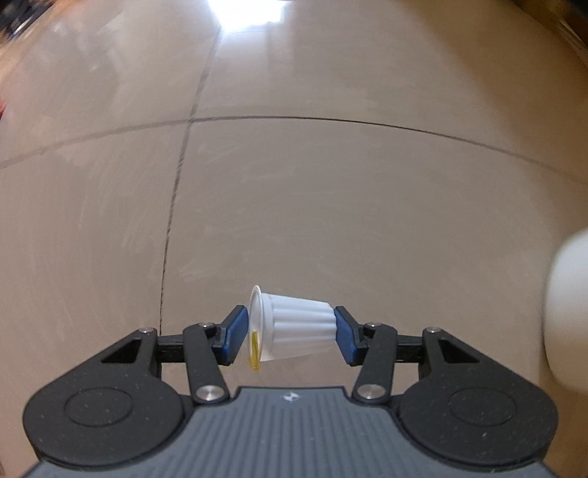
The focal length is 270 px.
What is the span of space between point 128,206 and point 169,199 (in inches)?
2.40

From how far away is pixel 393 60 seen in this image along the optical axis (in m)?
0.35

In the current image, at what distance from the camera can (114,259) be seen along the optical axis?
0.28 metres

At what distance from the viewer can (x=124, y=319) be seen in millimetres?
267

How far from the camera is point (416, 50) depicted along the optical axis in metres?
0.35

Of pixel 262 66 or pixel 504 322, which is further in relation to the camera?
pixel 262 66

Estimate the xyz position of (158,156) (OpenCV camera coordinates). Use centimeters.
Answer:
(-17.7, -11.2, 30.6)

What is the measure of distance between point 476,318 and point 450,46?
1.653ft

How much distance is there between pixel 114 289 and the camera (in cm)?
27.3

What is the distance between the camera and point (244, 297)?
28.0 centimetres

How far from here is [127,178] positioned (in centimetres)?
29.9

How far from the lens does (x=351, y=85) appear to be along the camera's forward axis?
1.091 ft

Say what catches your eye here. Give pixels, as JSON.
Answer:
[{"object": "small white ribbed plastic cup", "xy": [294, 327]}]

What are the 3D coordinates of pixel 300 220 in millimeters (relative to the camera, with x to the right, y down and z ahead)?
(5, -24, 295)

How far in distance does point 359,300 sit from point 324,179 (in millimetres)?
140

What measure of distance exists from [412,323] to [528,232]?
237mm
